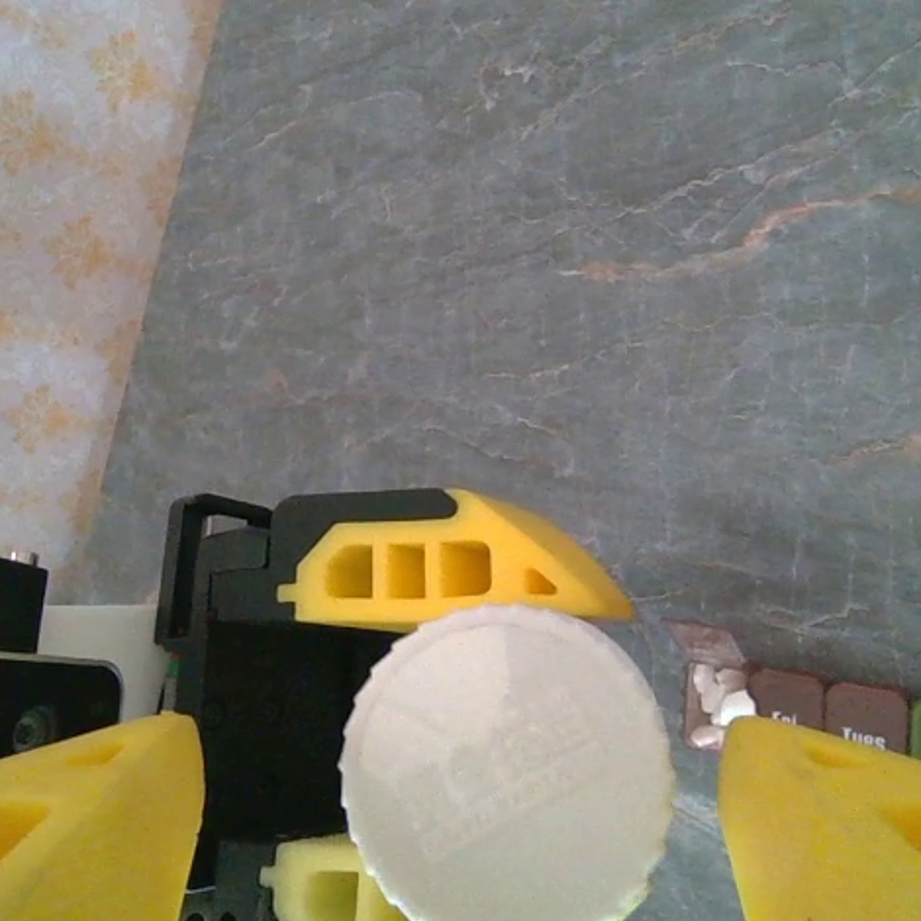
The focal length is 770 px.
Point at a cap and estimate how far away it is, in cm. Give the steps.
Pixel: (508, 771)
Endpoints: (341, 773), (673, 773)
Size in pixels = 673 - 341 = 332 px
True size ~ 4.1 cm
Depth = focal length * true size / size in pixels = 770 * 4.1 / 332 = 9.5 cm
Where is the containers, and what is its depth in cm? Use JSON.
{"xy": [843, 716], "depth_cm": 29.1}
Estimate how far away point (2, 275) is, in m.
0.576
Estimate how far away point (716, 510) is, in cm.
34.6
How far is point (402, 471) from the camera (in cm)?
45.1
